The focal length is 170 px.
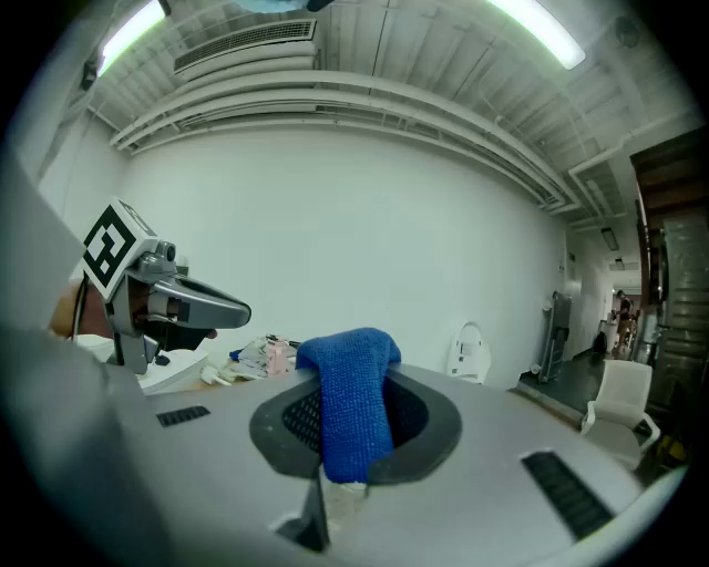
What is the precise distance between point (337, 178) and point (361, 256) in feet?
2.223

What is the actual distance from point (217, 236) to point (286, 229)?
24.75 inches

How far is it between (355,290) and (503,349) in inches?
65.55

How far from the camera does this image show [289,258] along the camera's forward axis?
1.194 metres

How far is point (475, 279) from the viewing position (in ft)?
4.297

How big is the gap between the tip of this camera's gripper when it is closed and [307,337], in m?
1.208

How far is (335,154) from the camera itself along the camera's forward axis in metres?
1.238

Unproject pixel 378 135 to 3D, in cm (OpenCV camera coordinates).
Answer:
(19.1, -134.4, 126.7)

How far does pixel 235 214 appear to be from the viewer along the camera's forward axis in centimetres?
115.6

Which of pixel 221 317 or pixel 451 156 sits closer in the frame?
pixel 221 317

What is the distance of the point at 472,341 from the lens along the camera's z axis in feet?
4.042

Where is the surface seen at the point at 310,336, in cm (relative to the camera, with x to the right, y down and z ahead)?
(-35.3, 42.5, 119.4)

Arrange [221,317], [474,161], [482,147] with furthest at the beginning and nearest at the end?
[474,161]
[482,147]
[221,317]

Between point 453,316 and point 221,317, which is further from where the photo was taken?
point 453,316

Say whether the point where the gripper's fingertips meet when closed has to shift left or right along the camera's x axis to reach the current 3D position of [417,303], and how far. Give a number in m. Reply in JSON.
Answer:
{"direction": "right", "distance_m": 0.474}

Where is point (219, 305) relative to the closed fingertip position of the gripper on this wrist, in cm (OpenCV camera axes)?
(-12.7, -2.8, 2.8)

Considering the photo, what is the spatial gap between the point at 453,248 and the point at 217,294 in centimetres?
152.6

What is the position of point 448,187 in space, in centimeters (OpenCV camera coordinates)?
(82.7, -84.3, 130.9)

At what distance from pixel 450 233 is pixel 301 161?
55.69 inches

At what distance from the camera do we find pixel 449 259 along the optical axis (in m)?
1.292

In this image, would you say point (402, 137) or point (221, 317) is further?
point (402, 137)

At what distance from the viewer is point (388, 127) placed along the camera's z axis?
1163mm

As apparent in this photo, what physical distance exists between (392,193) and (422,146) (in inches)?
26.00

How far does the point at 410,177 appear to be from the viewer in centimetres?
128.4

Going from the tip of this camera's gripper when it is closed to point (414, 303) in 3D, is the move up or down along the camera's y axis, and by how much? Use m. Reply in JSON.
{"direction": "down", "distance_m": 0.138}

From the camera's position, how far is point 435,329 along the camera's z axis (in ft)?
4.180

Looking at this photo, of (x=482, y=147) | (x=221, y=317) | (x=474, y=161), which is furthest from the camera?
(x=474, y=161)
